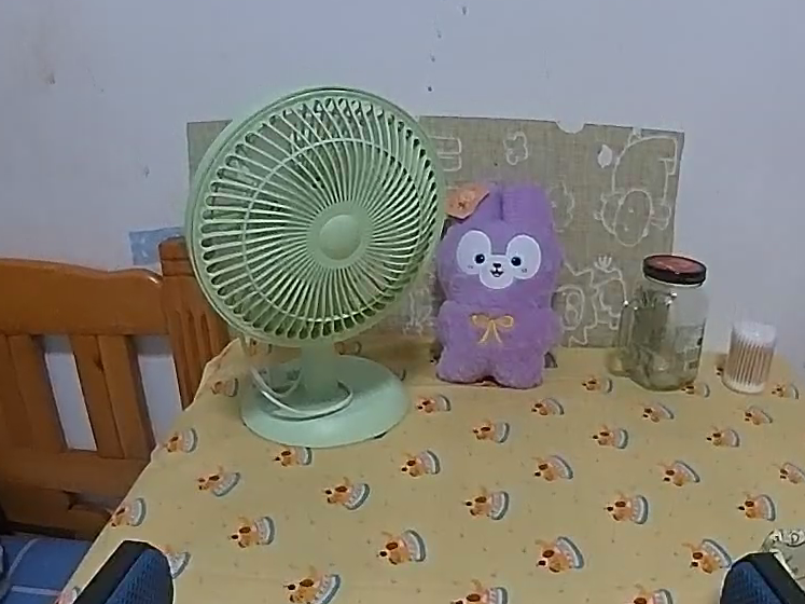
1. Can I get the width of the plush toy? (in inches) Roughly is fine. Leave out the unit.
5
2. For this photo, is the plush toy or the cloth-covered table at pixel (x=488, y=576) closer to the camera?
cloth-covered table
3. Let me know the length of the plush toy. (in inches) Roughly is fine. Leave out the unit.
9
